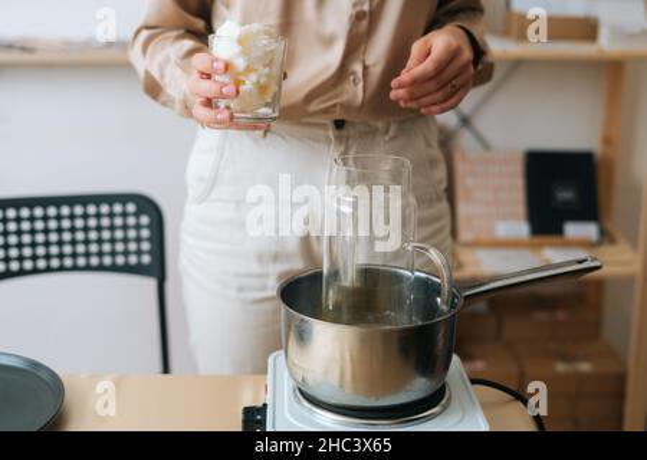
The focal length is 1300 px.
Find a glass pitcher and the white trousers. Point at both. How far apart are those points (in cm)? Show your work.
Glass pitcher: pixel (371, 242), depth ≈ 136.2 cm
White trousers: pixel (266, 262), depth ≈ 169.8 cm
Difference in the image plane ≈ 12.8 cm
Depth difference = 169.8 - 136.2 = 33.6 cm
Straight-line distance = √(difference in the image plane² + depth difference²) = √(12.8² + 33.6²) = 36.0 cm
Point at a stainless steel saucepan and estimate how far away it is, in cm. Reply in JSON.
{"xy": [378, 345], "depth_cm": 120.6}
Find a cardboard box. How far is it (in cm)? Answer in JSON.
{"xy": [572, 370], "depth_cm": 261.8}
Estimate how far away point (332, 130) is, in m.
1.668
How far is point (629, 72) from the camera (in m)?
2.718
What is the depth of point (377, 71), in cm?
165.3
